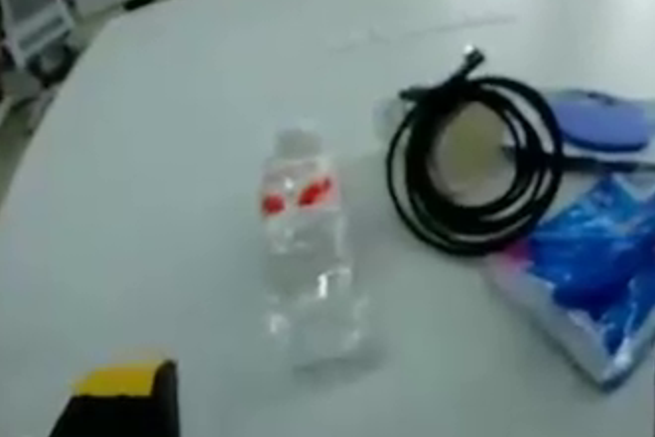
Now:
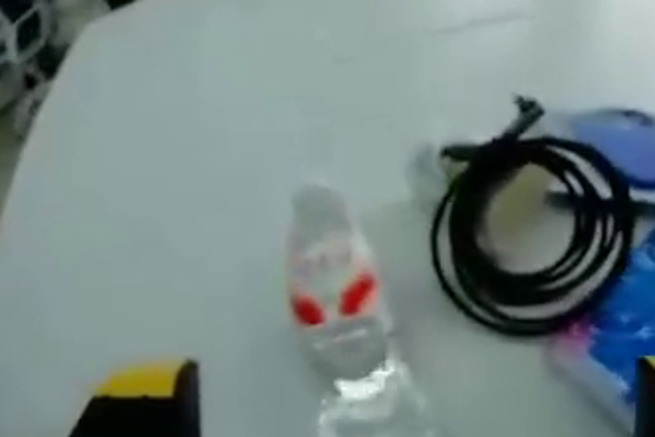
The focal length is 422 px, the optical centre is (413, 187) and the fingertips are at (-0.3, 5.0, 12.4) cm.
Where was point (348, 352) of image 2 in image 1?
[304, 262]
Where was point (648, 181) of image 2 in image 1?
[602, 144]
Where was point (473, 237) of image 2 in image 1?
[425, 169]
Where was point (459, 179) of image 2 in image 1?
[411, 115]
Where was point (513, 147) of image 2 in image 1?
[459, 88]
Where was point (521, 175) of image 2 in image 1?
[466, 112]
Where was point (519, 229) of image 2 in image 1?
[472, 174]
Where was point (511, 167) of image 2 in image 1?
[457, 105]
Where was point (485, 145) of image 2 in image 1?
[436, 88]
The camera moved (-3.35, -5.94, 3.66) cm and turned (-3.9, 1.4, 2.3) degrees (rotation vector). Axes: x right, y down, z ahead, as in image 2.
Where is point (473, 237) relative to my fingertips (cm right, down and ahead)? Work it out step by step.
Match in image 1: (425, 169)
Lens distortion: small
Corrected for the turn = (425, 169) rotated by (3.9, -1.4, -2.3) degrees = (413, 140)
Shift in y = 140 - 237 = -97 px
Pixels from centre = 140 - 187 = -47 px
Depth = (focal length * move down - pixels from centre * move ahead) / shift = (422 * (-5.94) - (-47) * 3.66) / (-97) = (-2506.68 - (-172.02)) / (-97) = -2334.66 / (-97) = 24.1 cm
Right of the camera = (x - centre x) * depth / focal length = (473 - 413) * 24.1 / 422 = 3.4 cm
Down from the camera = (y - centre y) * depth / focal length = (237 - 187) * 24.1 / 422 = 2.9 cm
Offset = (right, down, depth) - fingertips = (3.4, 2.9, 24.1) - (-0.3, 5.0, 12.4) = (3.7, -2.1, 11.7) cm
If I closed now, would that point be between the fingertips? no
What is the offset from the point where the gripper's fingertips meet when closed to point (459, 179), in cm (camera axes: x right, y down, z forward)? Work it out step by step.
Match in image 1: (411, 115)
Lens distortion: small
Corrected for the turn = (411, 115) rotated by (3.9, -1.4, -2.3) degrees = (397, 85)
Shift in y = 85 - 179 = -94 px
Pixels from centre = 85 - 187 = -102 px
Depth = (focal length * move down - pixels from centre * move ahead) / shift = (422 * (-5.94) - (-102) * 3.66) / (-94) = (-2506.68 - (-373.32)) / (-94) = -2133.36 / (-94) = 22.7 cm
Right of the camera = (x - centre x) * depth / focal length = (459 - 413) * 22.7 / 422 = 2.5 cm
Down from the camera = (y - centre y) * depth / focal length = (179 - 187) * 22.7 / 422 = -0.4 cm
Offset = (right, down, depth) - fingertips = (2.5, -0.4, 22.7) - (-0.3, 5.0, 12.4) = (2.8, -5.4, 10.3) cm
If I closed now, would that point be between the fingertips? no
